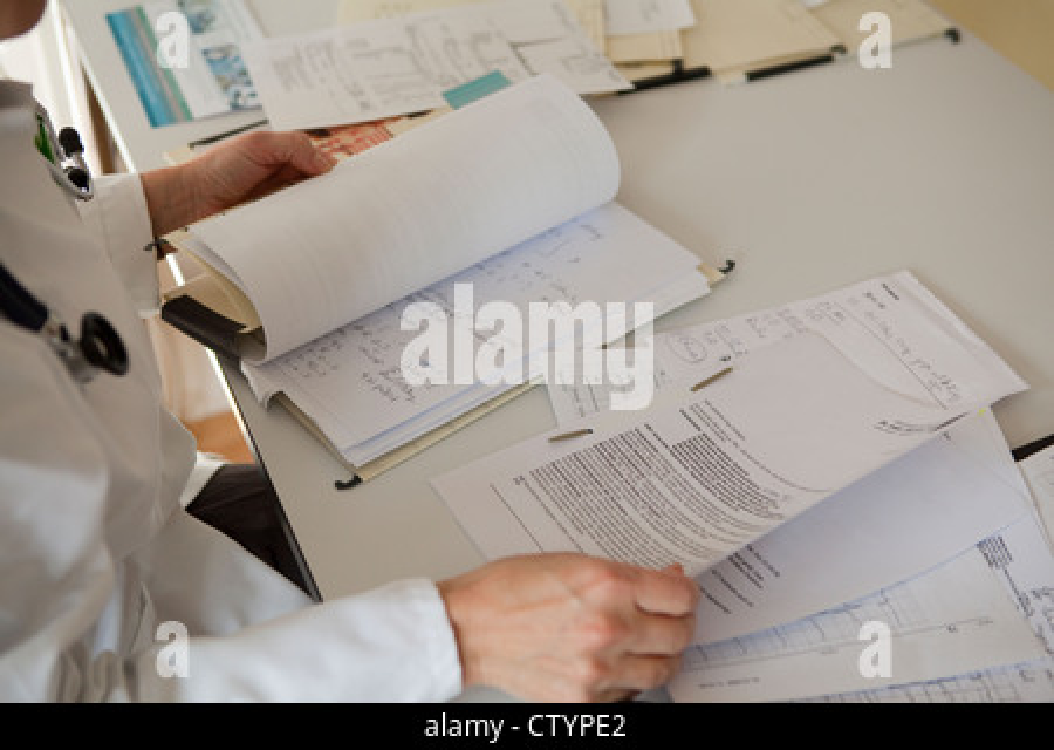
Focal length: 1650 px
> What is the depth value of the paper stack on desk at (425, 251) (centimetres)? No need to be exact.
96
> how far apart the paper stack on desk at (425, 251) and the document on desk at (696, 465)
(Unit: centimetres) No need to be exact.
21
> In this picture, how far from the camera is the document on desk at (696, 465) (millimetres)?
861
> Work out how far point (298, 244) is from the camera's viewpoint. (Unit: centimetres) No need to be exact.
94
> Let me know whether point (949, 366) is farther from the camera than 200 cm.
no
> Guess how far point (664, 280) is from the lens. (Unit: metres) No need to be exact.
0.98
